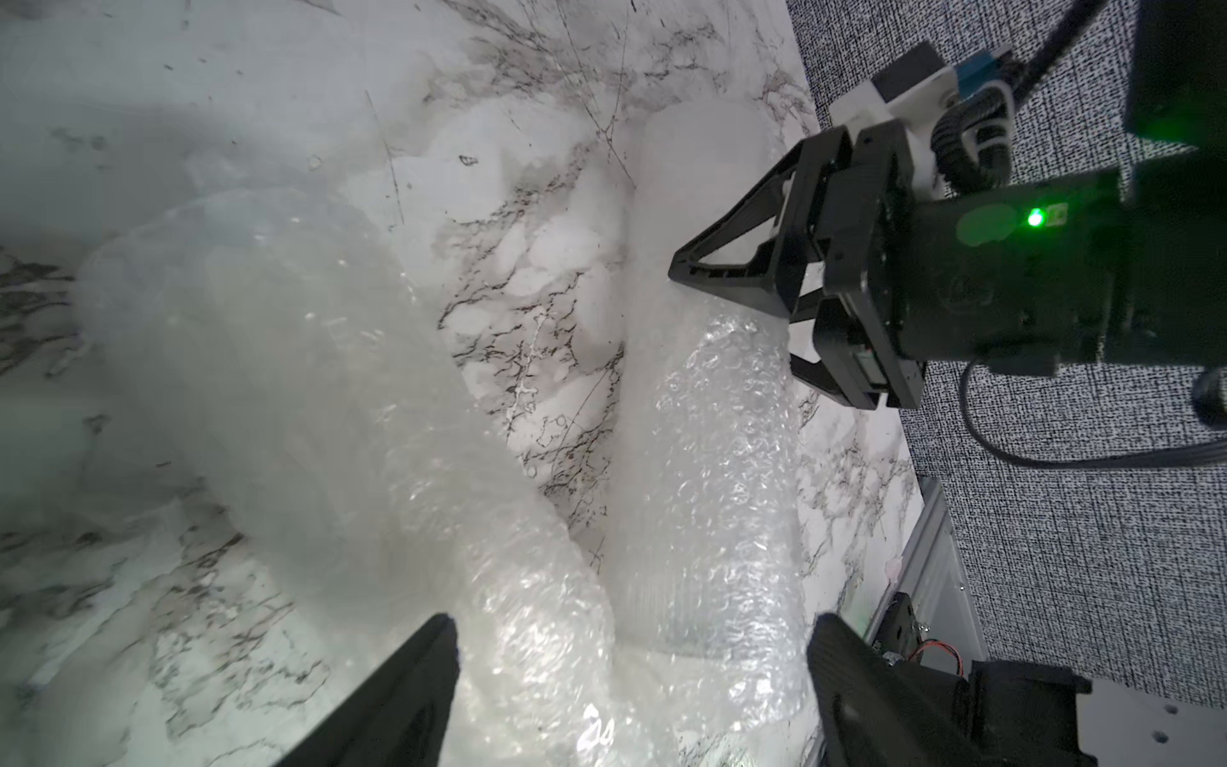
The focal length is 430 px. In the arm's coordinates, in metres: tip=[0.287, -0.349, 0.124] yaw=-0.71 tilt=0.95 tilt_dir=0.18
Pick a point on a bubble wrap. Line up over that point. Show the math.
Bubble wrap: at (428, 512)
Where the gripper would land: (533, 598)
Error right in the picture ≈ -0.030 m
Error up in the picture ≈ 0.023 m
Picture right, in the arm's axes = (cos(yaw), sin(yaw)) = (cos(-0.71), sin(-0.71)) = (0.758, -0.652)
Picture up, in the arm's axes = (-sin(yaw), cos(yaw)) = (0.652, 0.758)
Move = error right · picture right + error up · picture up = -0.030 · (0.758, -0.652) + 0.023 · (0.652, 0.758) = (-0.008, 0.037) m
Target = tip + move = (0.287, -0.349) + (-0.008, 0.037) = (0.279, -0.312) m
Length of the move = √((-0.008)² + 0.037²) = 0.038 m
Lined up to begin with (within 0.02 m)? 0.038 ≥ 0.02, so no
